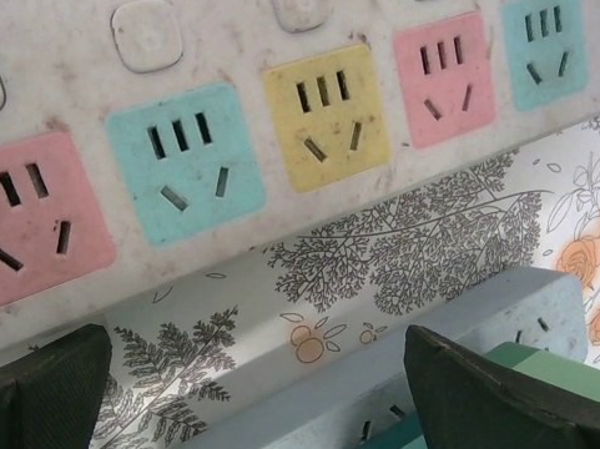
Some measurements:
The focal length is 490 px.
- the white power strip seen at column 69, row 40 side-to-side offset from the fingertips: 4.2cm left.
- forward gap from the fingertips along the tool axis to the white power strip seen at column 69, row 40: 2.7cm.
